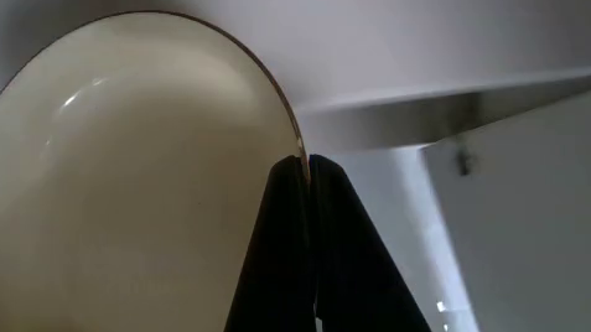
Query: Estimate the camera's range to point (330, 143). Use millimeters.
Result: 511 mm
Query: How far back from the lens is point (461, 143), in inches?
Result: 15.4 in
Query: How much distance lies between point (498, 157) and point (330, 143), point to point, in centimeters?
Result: 21.9 cm
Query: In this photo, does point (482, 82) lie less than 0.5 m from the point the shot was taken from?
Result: yes
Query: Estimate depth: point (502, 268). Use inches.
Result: 14.4 in
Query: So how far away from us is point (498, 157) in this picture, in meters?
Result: 0.326 m
